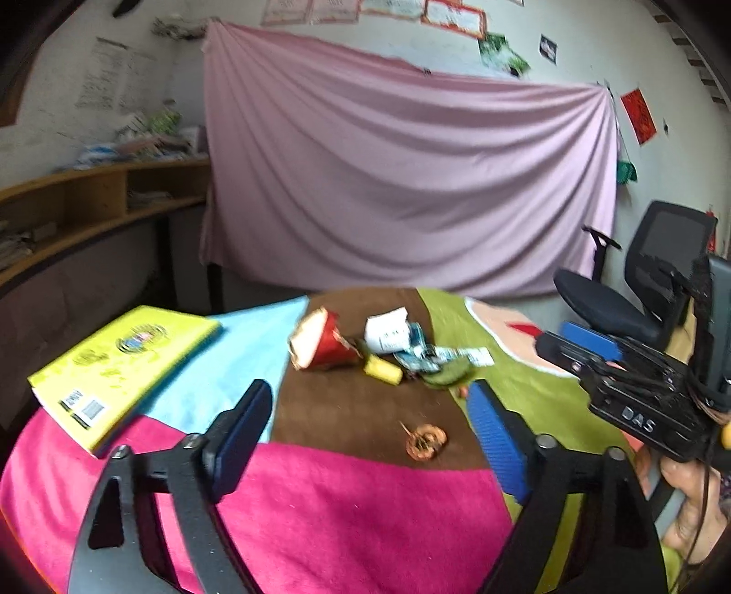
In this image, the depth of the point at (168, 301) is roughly 1140 mm.
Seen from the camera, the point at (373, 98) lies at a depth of 812 mm.
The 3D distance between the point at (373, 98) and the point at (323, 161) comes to 311 mm.
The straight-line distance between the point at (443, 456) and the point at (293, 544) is 109 mm.
